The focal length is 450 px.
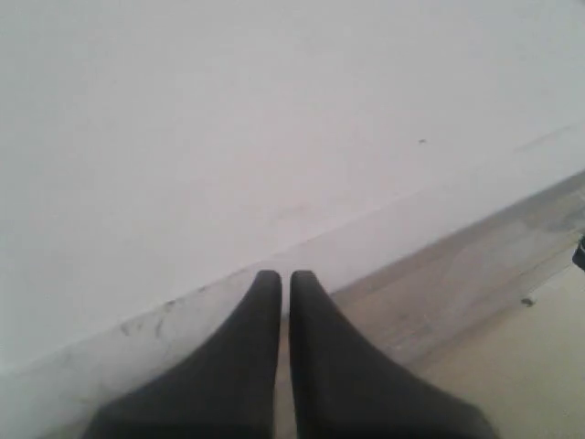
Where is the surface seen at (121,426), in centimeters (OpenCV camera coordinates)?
(-2.0, 2.7, 5.4)

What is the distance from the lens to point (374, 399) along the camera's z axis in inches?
2.49

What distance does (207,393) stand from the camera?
6.3 cm

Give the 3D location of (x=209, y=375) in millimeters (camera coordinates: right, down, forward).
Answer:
(-12, 27, 68)

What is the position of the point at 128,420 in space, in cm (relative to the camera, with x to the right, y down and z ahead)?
(-2.0, 2.7, 5.6)

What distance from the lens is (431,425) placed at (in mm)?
57

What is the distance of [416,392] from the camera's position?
6.5 cm

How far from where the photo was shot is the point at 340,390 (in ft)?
0.22

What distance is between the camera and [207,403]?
0.197 ft

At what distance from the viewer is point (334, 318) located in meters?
0.09

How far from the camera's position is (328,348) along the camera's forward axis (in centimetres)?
7.8

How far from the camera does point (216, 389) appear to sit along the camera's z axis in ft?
0.21
